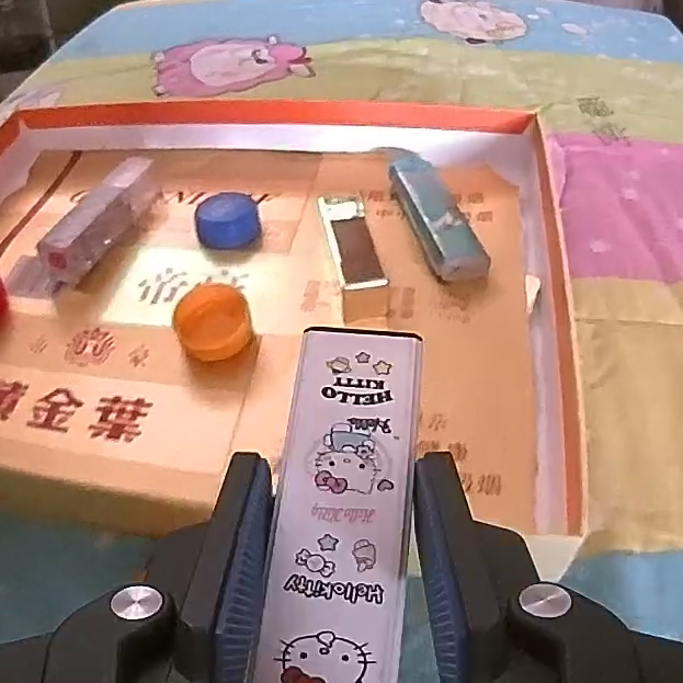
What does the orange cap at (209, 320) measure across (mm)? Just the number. 30
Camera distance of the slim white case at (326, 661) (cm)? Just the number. 10.0
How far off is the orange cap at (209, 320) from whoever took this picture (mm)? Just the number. 253
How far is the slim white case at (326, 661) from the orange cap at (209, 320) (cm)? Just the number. 16.9
